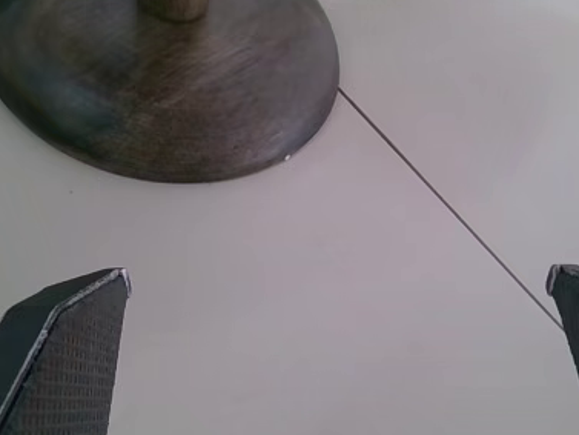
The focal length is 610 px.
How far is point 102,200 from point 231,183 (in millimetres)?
43

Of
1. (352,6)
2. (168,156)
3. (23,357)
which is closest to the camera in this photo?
(23,357)

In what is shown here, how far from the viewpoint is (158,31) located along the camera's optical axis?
21.3 centimetres

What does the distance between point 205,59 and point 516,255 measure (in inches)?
5.29

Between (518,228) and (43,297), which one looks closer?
(43,297)

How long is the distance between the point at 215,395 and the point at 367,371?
4.8 centimetres

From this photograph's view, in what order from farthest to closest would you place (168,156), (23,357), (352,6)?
(352,6), (168,156), (23,357)

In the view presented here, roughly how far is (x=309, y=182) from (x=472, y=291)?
68mm

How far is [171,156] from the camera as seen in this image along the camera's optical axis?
0.198 m

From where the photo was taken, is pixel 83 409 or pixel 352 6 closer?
pixel 83 409

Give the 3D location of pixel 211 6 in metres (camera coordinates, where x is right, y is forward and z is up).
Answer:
(-0.029, 0.227, 0.077)

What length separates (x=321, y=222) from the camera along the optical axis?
0.687 feet

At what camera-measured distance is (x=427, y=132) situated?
0.248 m

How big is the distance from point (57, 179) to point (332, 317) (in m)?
0.096

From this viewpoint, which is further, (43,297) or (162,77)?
(162,77)

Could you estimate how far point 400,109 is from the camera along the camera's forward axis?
0.818ft

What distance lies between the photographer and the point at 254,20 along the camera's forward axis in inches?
9.18

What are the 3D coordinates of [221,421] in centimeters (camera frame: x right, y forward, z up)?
(-1.8, 16.1, -5.6)

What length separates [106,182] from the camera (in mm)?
191

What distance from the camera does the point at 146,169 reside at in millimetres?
194

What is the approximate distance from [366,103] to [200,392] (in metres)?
0.135

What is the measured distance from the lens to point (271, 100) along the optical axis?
0.221 metres

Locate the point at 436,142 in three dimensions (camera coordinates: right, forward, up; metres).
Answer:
(0.058, 0.247, 0.030)
